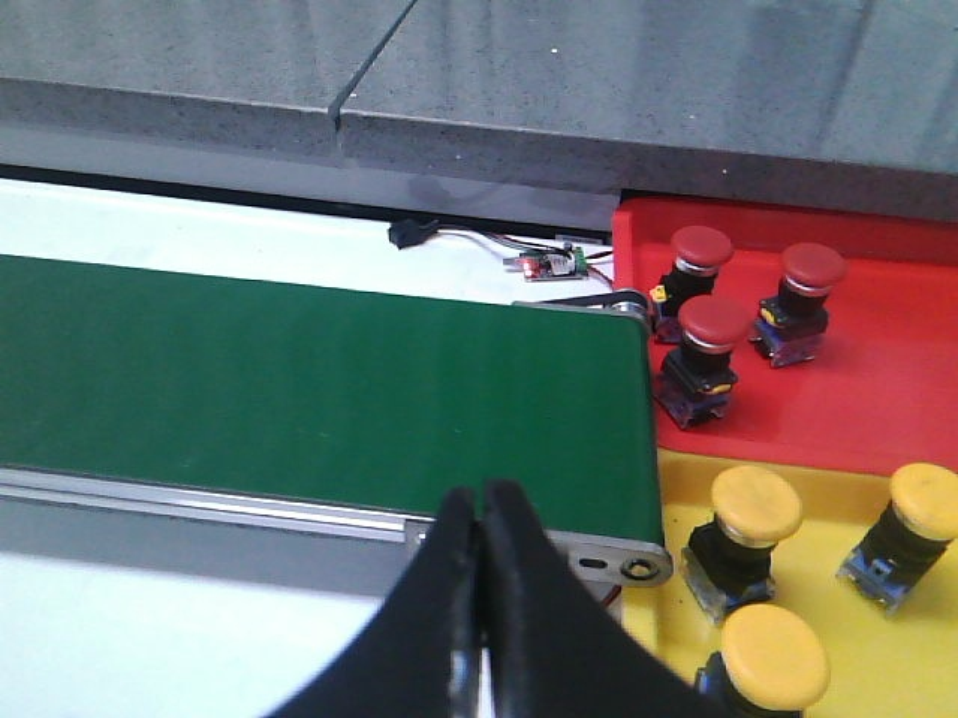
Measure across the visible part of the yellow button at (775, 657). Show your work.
Physical span ≈ 3.6 cm
Opposite edges: (723, 657), (827, 657)
Span in the image = 827 - 723 = 104 px
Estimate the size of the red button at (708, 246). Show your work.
Physical span ≈ 3.5 cm
Opposite edges: (672, 246), (731, 246)
Span in the image = 731 - 672 = 59 px
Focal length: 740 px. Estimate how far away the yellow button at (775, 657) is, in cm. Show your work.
Depth = focal length * physical span / span in the image = 740 * 3.6 / 104 = 25.6 cm
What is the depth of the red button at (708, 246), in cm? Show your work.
Depth = focal length * physical span / span in the image = 740 * 3.5 / 59 = 43.9 cm
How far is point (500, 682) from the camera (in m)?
0.07
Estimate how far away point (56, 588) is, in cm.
36.2
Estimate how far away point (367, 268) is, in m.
0.56
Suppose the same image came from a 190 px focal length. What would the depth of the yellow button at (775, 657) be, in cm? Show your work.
Depth = focal length * physical span / span in the image = 190 * 3.6 / 104 = 6.6 cm
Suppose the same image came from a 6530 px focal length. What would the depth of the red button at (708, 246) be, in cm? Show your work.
Depth = focal length * physical span / span in the image = 6530 * 3.5 / 59 = 387.4 cm
